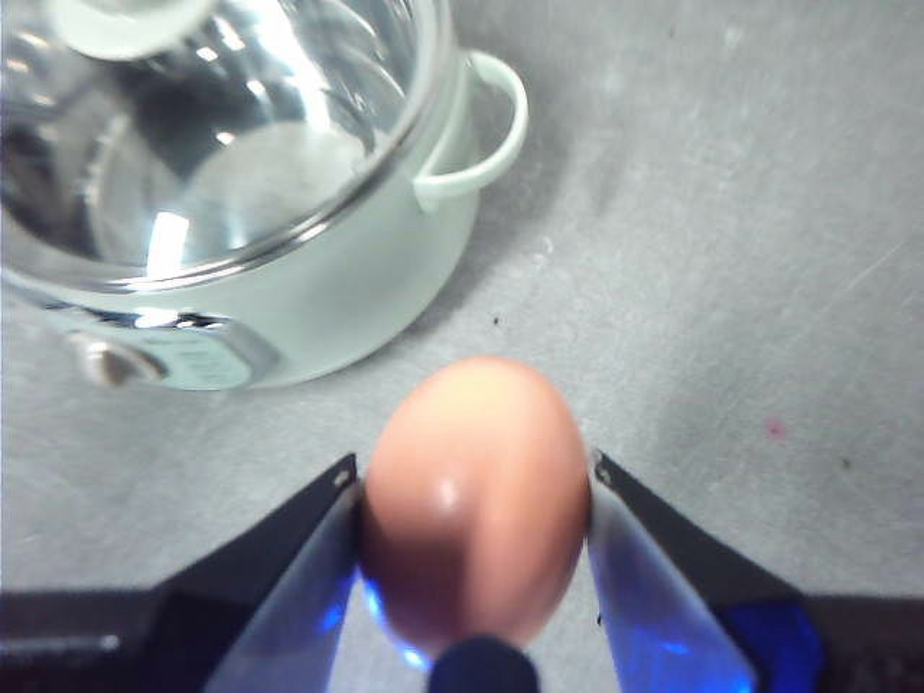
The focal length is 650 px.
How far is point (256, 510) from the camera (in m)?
0.349
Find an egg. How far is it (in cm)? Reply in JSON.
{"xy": [477, 498], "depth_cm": 10.2}
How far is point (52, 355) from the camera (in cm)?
39.0
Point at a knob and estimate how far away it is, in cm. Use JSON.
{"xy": [110, 364], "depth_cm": 28.2}
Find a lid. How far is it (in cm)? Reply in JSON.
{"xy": [188, 137], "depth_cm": 40.0}
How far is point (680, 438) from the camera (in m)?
0.346
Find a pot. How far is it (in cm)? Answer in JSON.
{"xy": [246, 179], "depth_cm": 39.4}
